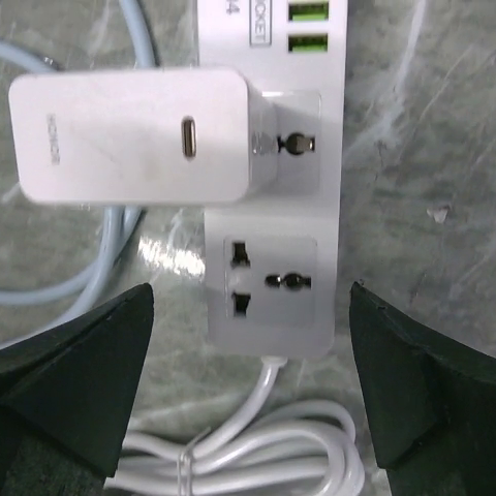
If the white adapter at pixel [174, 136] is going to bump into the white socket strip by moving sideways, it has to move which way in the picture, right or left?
right
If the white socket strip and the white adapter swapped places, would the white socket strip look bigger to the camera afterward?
yes
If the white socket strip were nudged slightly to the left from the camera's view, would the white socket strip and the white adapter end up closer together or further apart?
closer together
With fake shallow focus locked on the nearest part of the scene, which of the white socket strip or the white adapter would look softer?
the white socket strip
